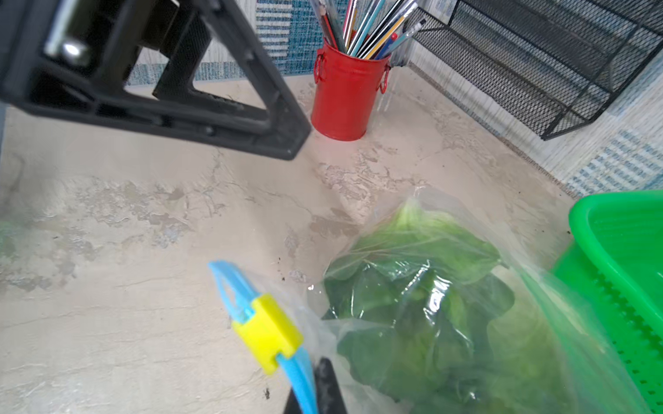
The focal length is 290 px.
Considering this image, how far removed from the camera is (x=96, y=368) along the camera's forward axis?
206mm

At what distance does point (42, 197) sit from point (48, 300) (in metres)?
0.12

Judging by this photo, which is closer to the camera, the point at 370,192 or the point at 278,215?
the point at 278,215

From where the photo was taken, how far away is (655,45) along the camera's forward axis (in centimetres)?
40.4

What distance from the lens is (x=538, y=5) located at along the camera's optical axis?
50.7cm

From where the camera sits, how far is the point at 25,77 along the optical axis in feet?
0.25

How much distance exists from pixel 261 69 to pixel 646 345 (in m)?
0.34

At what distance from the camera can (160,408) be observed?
20.1 centimetres

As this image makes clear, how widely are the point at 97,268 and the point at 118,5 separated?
24.9 centimetres

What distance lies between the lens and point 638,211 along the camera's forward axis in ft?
1.14

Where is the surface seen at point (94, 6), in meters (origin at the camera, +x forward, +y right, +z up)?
(0.079, -0.066, 0.052)

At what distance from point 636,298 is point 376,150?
31.3 centimetres

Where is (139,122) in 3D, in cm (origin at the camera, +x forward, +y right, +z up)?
(9.4, -6.4, 2.6)

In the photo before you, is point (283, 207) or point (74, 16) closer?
point (74, 16)

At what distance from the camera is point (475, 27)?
0.59 m

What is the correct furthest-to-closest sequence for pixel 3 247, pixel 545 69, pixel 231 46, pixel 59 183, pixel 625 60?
1. pixel 545 69
2. pixel 625 60
3. pixel 59 183
4. pixel 3 247
5. pixel 231 46

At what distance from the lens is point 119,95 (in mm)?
89

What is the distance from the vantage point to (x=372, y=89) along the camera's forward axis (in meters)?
0.41

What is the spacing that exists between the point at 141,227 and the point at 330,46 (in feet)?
0.98

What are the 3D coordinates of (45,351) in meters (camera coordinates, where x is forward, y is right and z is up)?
(0.205, -0.215, -0.101)

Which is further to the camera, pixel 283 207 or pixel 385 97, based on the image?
pixel 385 97

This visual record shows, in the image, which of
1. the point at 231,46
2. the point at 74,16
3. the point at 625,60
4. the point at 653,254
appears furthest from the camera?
the point at 625,60

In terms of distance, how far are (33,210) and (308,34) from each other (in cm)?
52.3
